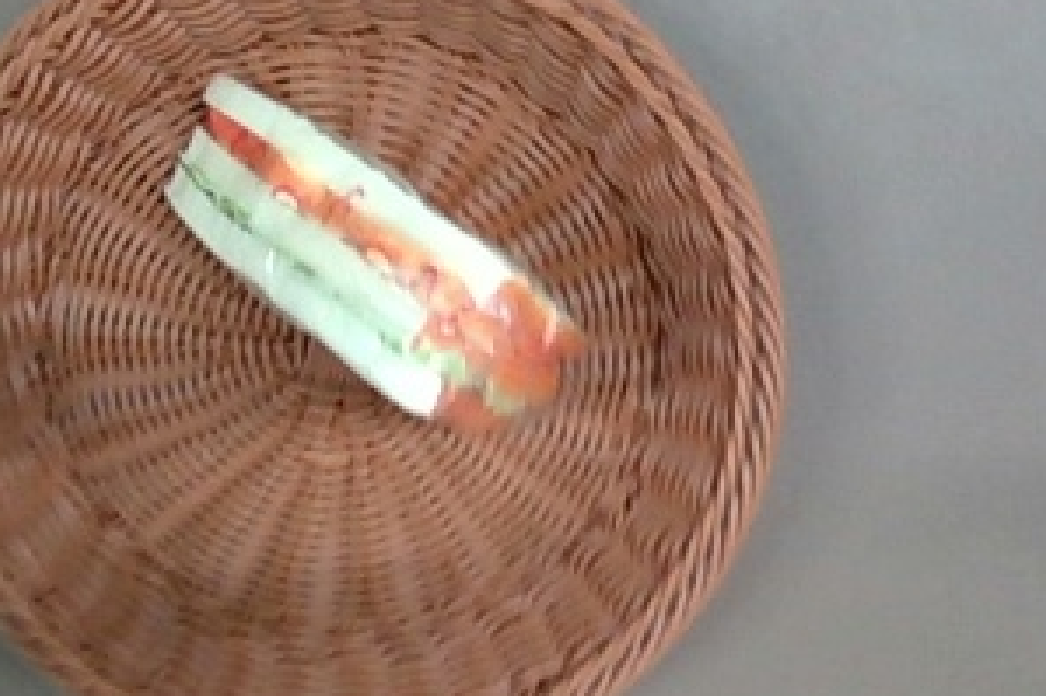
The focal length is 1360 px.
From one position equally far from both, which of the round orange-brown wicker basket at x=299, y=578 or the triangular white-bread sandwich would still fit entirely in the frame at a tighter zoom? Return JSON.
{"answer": "the triangular white-bread sandwich"}
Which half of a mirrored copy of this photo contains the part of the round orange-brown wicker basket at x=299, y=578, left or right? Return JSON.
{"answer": "right"}
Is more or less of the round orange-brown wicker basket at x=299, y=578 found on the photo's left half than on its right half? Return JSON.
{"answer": "more"}
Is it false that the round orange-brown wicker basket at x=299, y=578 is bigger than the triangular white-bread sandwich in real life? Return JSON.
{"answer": "no"}
